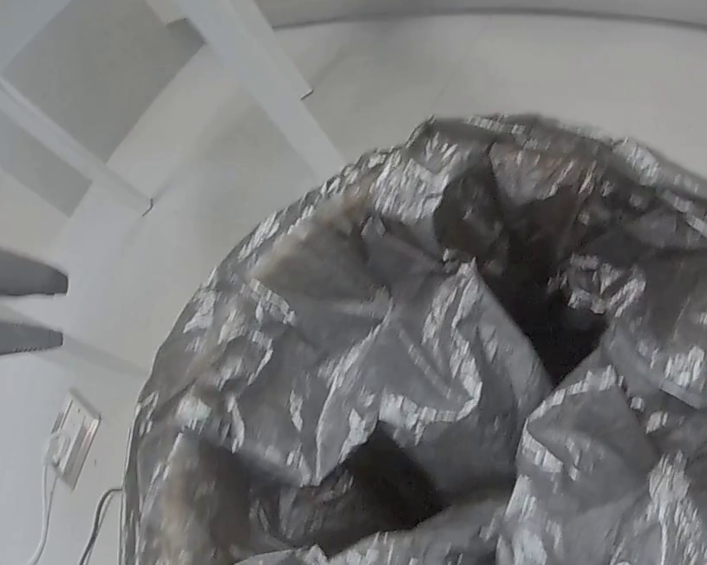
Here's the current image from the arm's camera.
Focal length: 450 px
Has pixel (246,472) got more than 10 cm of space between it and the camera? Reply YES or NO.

YES

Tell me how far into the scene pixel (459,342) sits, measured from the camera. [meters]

0.146

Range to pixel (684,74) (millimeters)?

423

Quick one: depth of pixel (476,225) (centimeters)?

16.1

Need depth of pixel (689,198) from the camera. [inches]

4.3

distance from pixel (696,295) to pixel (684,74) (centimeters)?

49.9

